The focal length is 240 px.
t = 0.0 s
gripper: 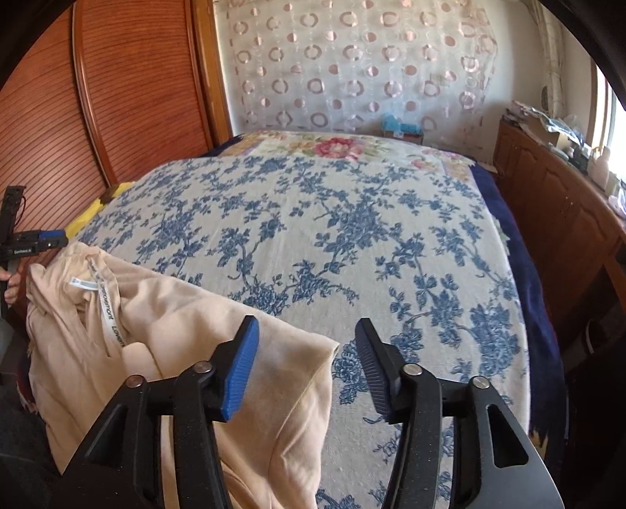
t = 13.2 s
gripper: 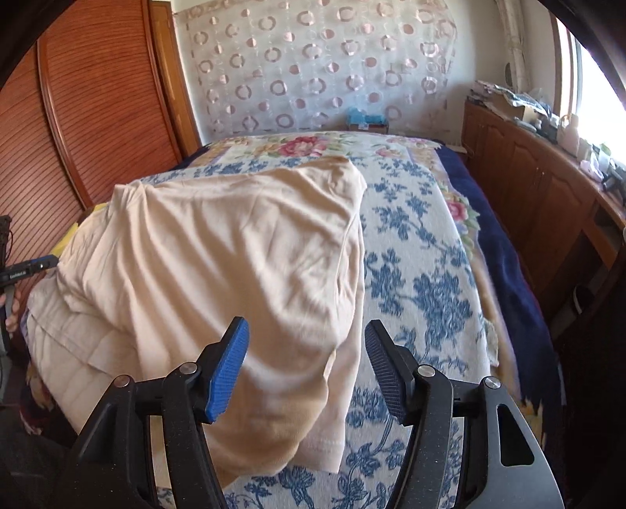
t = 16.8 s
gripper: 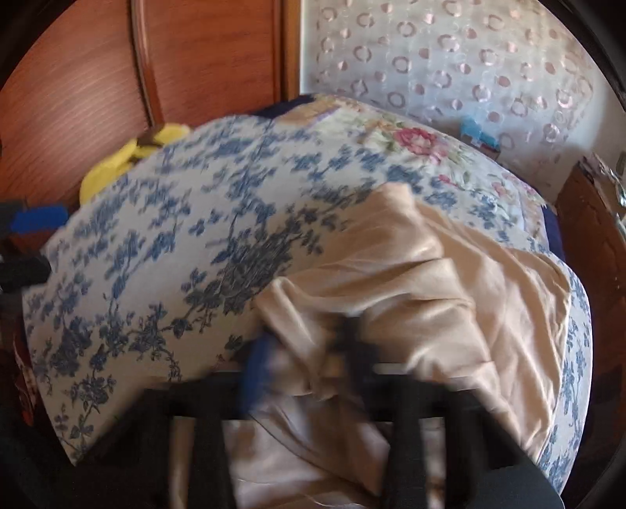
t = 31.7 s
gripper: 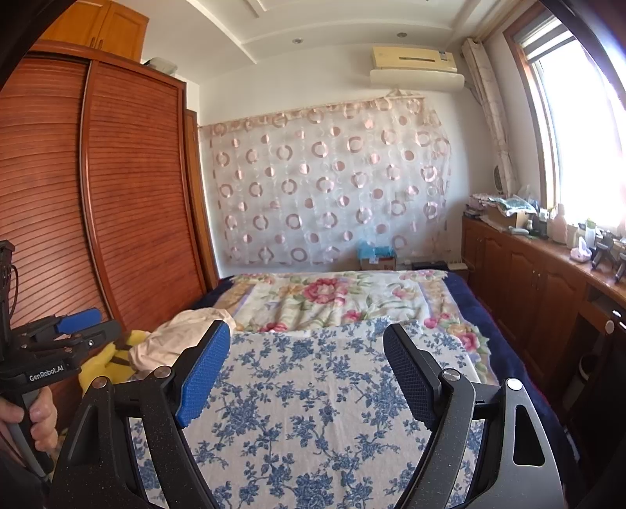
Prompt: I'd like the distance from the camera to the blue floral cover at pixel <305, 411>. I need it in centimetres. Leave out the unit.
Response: 31.1

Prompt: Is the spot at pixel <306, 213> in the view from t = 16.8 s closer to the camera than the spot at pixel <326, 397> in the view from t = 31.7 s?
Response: Yep.

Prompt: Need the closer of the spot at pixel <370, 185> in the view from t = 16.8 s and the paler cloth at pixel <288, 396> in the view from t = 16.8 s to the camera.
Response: paler cloth at pixel <288, 396> in the view from t = 16.8 s

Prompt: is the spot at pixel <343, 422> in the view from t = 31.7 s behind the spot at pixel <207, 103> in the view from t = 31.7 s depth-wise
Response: Nope.

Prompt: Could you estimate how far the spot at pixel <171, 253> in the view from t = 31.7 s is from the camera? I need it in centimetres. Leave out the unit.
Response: 113.7

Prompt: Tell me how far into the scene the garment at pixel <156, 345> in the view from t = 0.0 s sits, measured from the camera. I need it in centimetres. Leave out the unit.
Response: 12.0

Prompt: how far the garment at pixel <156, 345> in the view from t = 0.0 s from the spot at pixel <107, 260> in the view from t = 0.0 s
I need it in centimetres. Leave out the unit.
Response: 17.8

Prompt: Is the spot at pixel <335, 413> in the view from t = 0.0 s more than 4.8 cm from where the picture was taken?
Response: Yep.

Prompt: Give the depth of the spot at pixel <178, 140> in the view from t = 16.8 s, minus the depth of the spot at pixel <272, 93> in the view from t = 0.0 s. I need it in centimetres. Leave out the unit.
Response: -142.5

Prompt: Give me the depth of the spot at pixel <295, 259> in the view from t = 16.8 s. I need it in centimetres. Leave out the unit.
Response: 17.4

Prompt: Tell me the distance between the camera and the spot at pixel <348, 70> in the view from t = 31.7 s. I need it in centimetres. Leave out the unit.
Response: 165.4

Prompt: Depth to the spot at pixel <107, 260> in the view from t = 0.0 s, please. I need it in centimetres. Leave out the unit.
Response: 21.4

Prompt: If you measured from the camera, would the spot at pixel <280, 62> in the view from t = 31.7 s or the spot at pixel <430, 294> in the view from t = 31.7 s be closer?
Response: spot at pixel <430, 294> in the view from t = 31.7 s

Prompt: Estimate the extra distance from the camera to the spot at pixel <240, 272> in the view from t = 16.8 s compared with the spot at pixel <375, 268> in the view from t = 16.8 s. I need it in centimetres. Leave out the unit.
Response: 4.6

